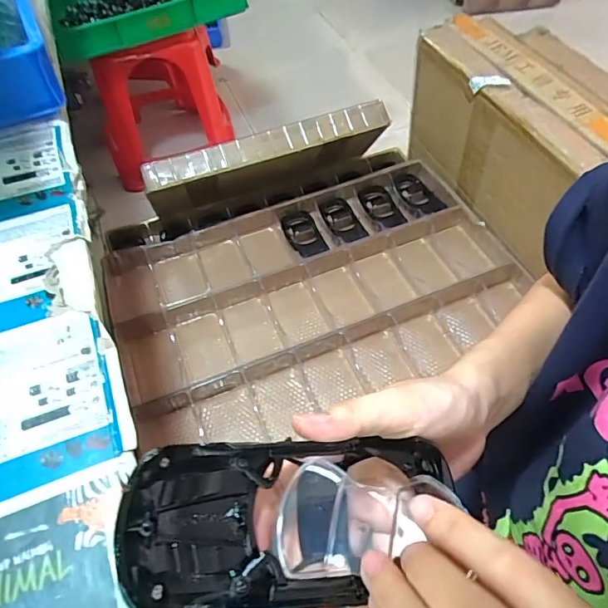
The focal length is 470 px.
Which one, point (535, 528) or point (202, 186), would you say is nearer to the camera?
point (535, 528)

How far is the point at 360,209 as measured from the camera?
2.982 ft

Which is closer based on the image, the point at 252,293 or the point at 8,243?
the point at 8,243

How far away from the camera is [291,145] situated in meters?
0.837

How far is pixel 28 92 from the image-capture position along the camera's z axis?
0.508 metres

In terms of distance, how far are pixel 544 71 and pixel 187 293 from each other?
0.672 m

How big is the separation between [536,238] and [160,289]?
24.92 inches

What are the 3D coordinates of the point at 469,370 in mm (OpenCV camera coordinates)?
(87, 35, 250)

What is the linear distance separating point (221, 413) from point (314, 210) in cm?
45.4

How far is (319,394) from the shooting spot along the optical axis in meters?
0.700

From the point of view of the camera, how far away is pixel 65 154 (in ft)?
1.638

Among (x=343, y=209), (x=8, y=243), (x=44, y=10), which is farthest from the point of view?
(x=343, y=209)

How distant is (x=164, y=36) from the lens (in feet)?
4.159

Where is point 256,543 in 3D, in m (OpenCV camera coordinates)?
(-0.020, 0.100, 0.198)

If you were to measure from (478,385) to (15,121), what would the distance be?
1.784 ft

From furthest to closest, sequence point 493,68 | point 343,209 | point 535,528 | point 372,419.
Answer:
point 343,209 > point 493,68 > point 535,528 > point 372,419

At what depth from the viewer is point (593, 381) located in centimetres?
28.9

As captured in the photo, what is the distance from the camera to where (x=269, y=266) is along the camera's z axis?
3.216ft

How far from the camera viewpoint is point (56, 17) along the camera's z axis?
1.224m

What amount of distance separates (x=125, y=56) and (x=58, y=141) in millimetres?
931

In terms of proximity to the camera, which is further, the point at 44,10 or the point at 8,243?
the point at 44,10

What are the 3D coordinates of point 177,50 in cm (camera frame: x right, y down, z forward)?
(-35.4, -70.9, 132.4)

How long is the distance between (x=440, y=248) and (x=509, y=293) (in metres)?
0.143
